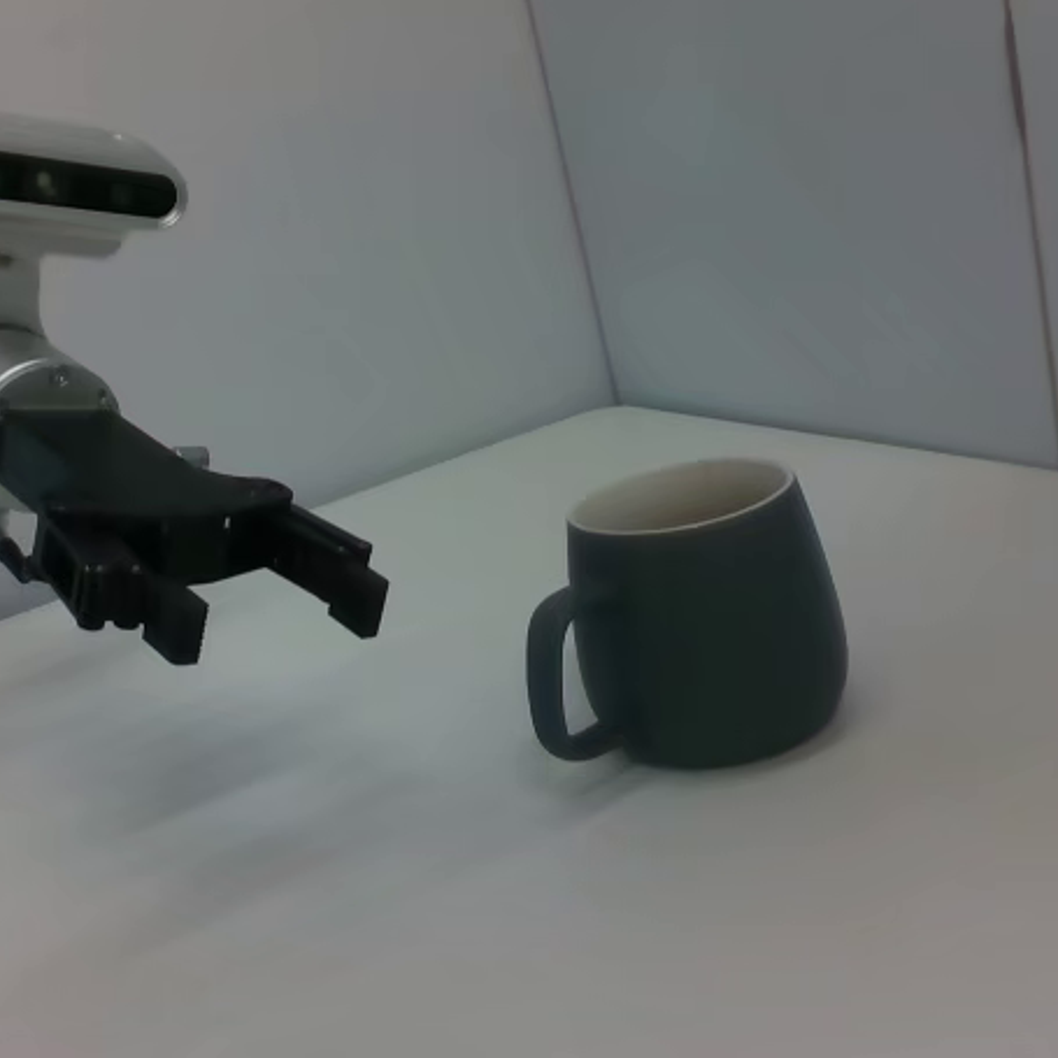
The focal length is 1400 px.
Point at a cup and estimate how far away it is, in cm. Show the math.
Pixel: (703, 603)
Edges: (533, 615), (840, 615)
Apparent span = 840 - 533 = 307 px
Actual span ≈ 10.5 cm
Depth = focal length · actual span / apparent span = 1400 · 10.5 / 307 = 47.9 cm
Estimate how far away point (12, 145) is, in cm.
48.8
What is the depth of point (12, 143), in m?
0.488
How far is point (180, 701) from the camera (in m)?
0.659
